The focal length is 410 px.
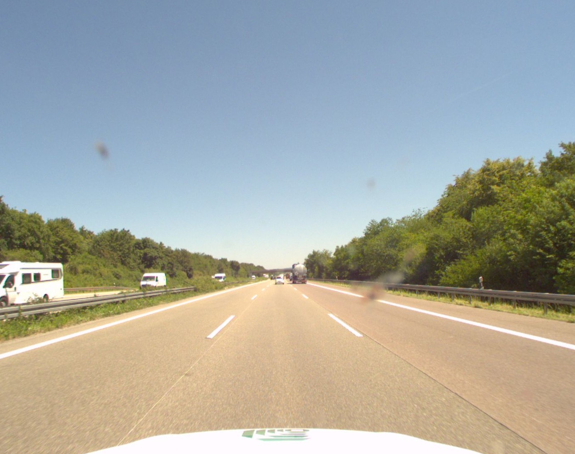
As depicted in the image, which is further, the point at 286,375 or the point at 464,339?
the point at 464,339

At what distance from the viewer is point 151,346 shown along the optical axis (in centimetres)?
887

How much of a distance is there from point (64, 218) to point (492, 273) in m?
73.9

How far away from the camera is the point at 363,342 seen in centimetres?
914

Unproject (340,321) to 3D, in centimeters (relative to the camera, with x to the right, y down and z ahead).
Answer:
(170, 307, 1337)

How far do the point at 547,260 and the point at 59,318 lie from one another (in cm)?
2360

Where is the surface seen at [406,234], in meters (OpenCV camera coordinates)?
(13.73, 1.02, 49.22)

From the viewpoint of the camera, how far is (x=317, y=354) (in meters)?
7.76

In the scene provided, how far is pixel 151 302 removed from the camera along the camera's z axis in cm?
2264

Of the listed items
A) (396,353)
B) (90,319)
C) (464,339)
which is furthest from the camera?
(90,319)

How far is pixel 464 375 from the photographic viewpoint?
237 inches

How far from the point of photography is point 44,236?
59306mm

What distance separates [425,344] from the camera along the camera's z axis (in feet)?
29.1

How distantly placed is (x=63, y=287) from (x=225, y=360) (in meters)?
26.3

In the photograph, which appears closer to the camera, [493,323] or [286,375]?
[286,375]

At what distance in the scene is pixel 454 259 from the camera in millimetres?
34690

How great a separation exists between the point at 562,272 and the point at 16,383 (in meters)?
23.0

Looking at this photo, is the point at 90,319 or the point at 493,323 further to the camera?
the point at 90,319

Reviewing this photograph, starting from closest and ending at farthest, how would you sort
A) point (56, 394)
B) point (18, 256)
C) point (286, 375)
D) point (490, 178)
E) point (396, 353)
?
point (56, 394) → point (286, 375) → point (396, 353) → point (490, 178) → point (18, 256)

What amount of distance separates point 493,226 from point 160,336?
31563mm

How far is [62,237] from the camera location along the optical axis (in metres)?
67.6

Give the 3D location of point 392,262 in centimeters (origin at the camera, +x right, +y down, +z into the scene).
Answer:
(1329, 468, 5332)

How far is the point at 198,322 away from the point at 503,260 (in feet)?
69.2
